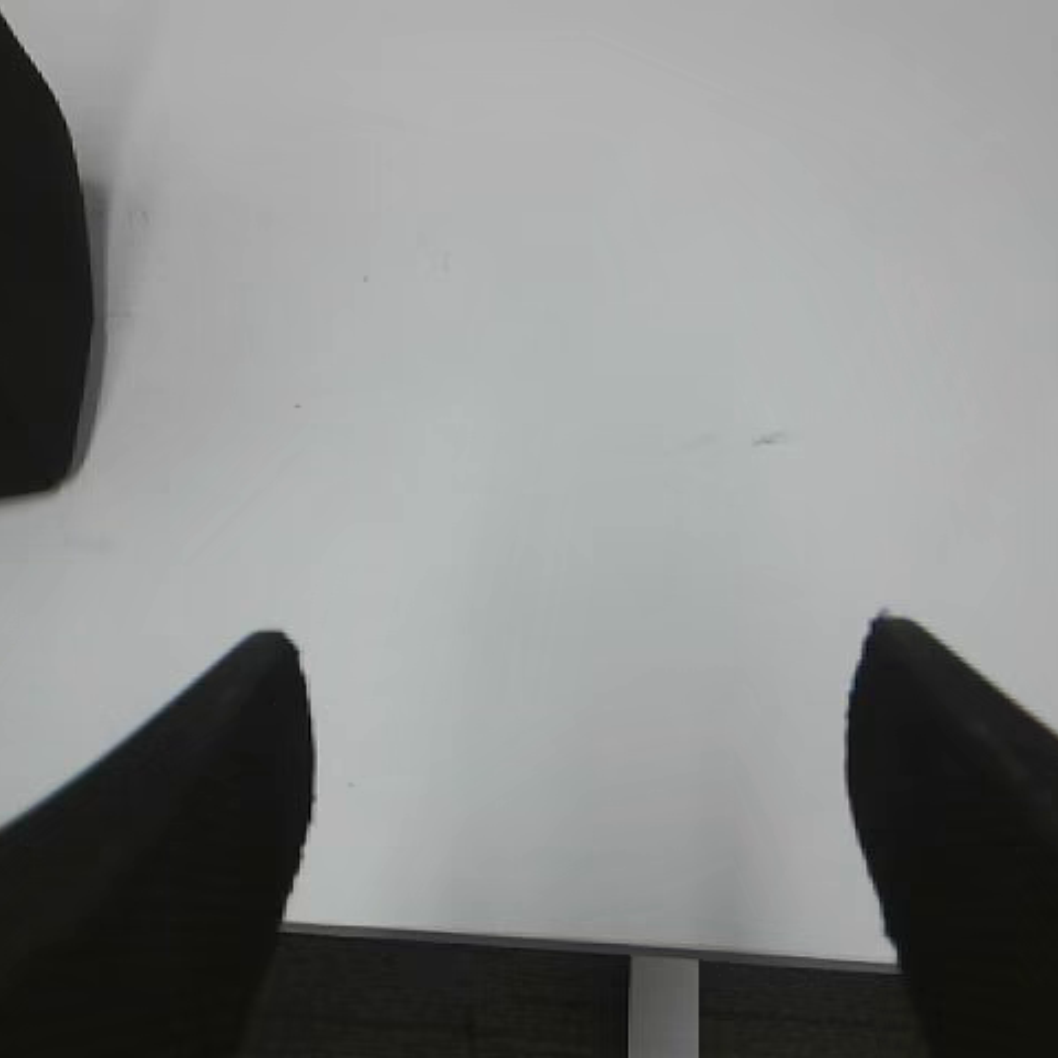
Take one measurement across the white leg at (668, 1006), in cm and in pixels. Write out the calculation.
Physical size: about 5.8 cm
Endpoints: (629, 1006), (697, 1006)
Size in pixels = 697 - 629 = 68 px
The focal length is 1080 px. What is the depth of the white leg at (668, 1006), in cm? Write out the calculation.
Depth = focal length * physical size / size in pixels = 1080 * 5.8 / 68 = 92.1 cm
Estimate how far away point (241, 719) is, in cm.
9.7
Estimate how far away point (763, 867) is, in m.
0.313
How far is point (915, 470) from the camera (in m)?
0.385
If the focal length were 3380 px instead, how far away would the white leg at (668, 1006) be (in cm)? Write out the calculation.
Depth = focal length * physical size / size in pixels = 3380 * 5.8 / 68 = 288.3 cm
